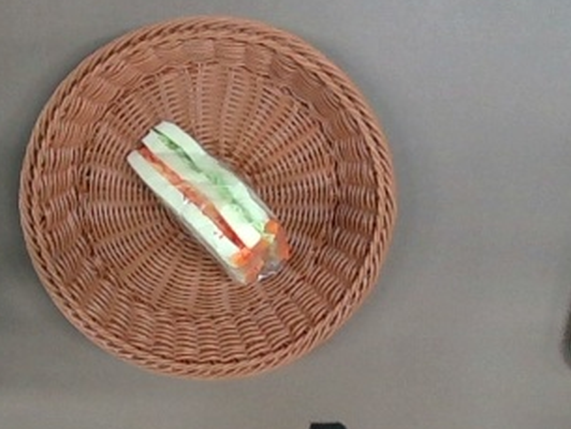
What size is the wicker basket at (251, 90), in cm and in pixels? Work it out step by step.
Real size ≈ 29.1 cm
Opposite edges: (21, 197), (394, 197)
Apparent size = 394 - 21 = 373 px
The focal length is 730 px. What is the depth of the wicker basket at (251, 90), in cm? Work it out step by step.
Depth = focal length * real size / apparent size = 730 * 29.1 / 373 = 57.0 cm
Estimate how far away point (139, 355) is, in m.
0.603
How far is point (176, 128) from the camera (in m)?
0.574
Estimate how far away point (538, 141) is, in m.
0.607
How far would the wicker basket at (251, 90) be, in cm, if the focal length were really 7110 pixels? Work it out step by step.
Depth = focal length * real size / apparent size = 7110 * 29.1 / 373 = 554.7 cm
